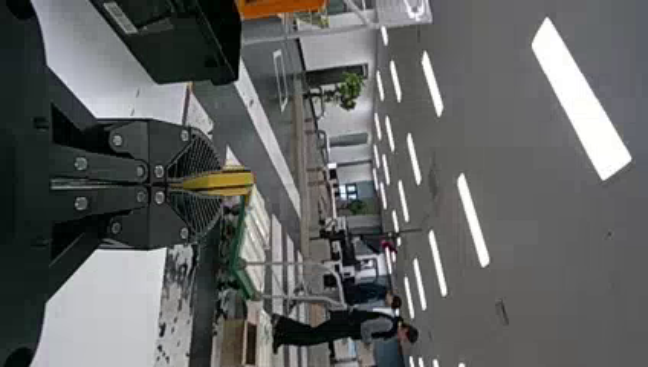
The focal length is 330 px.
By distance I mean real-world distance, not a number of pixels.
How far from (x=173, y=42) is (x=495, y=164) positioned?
12.545ft

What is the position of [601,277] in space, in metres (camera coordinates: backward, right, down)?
(-2.246, 1.858, 0.652)

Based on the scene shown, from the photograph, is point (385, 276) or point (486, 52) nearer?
point (486, 52)

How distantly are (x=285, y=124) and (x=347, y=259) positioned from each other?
17.788ft

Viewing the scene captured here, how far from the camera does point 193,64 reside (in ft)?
1.824

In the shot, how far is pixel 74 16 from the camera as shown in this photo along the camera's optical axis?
1.407 feet

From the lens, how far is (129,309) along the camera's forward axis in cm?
46.3

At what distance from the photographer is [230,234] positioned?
9.611ft

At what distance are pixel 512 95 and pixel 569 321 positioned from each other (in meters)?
2.045

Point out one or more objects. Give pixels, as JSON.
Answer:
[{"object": "handle", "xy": [240, 182]}]

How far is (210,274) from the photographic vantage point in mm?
2433

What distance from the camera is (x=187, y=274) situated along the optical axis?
6.918ft

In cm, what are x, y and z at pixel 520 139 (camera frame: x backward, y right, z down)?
(-314.0, 181.8, -40.1)

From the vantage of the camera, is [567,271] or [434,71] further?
[434,71]

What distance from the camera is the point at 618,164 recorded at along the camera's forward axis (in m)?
1.953

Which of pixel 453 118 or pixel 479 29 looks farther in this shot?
pixel 453 118

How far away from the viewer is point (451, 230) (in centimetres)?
559.2

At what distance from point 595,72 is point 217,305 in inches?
120.84
